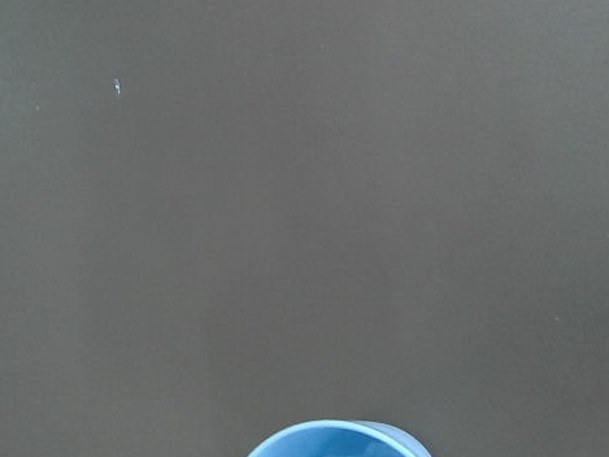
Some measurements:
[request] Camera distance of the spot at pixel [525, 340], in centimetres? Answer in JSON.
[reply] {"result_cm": 25.3}
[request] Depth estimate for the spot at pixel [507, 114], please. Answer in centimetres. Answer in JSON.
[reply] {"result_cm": 27.3}
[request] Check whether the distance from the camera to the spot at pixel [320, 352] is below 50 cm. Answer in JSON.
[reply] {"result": true}
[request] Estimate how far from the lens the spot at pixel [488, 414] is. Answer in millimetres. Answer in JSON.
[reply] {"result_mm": 251}
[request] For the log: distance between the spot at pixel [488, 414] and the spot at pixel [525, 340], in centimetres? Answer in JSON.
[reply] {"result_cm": 3.5}
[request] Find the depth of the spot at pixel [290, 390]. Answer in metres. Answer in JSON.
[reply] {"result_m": 0.274}
